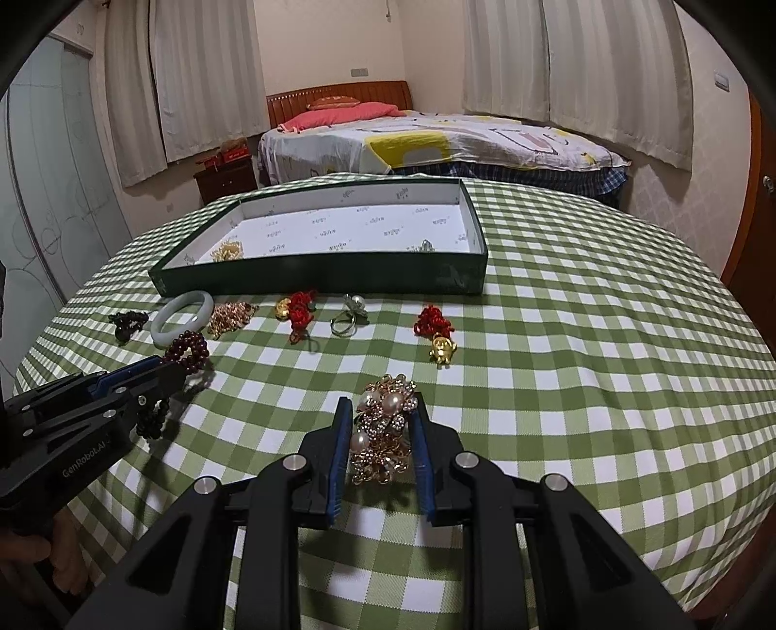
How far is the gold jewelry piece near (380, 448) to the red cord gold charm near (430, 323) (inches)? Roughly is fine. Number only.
4
